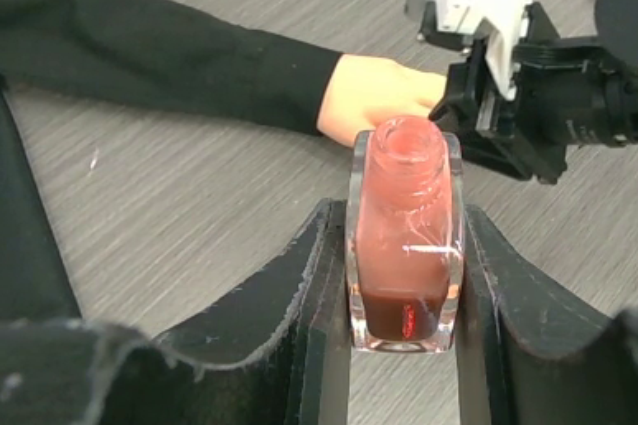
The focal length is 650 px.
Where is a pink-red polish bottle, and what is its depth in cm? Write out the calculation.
Pixel: (406, 185)
Endpoints: (347, 234), (462, 234)
Span in pixels = 462 − 347 = 115 px
True span ≈ 1.9 cm
Distance from the camera = focal length × true span ÷ span in pixels = 650 × 1.9 ÷ 115 = 10.7 cm
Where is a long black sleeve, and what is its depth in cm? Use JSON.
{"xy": [112, 45], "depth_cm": 45.6}
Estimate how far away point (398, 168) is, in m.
0.106
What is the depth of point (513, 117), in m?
0.308
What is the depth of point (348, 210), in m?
0.109
